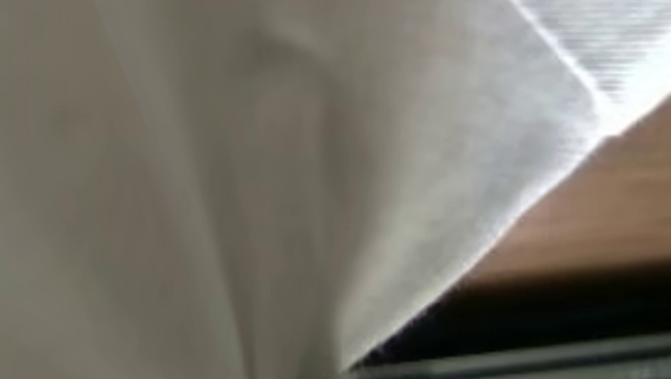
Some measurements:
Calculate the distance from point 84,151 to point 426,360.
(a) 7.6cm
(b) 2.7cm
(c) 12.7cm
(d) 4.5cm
(c)
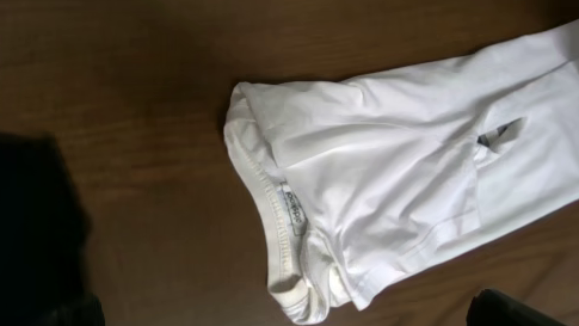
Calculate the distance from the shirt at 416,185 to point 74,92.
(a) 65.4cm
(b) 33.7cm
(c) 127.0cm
(b)
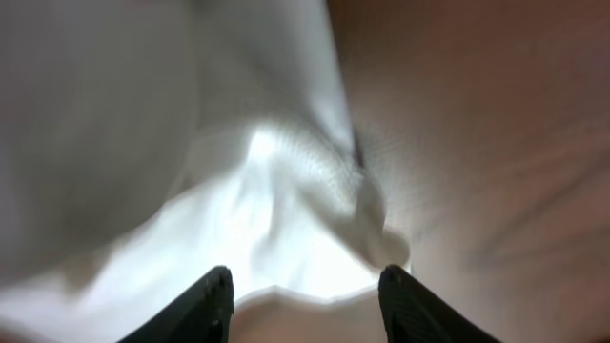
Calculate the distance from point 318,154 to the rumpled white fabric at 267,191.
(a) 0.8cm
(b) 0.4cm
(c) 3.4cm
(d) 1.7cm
(c)
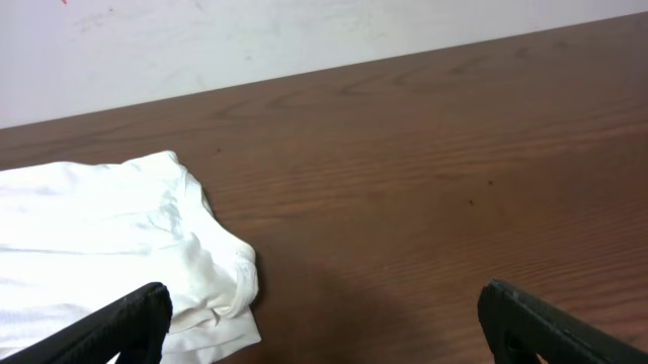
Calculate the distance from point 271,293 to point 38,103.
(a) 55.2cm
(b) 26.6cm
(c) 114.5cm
(a)
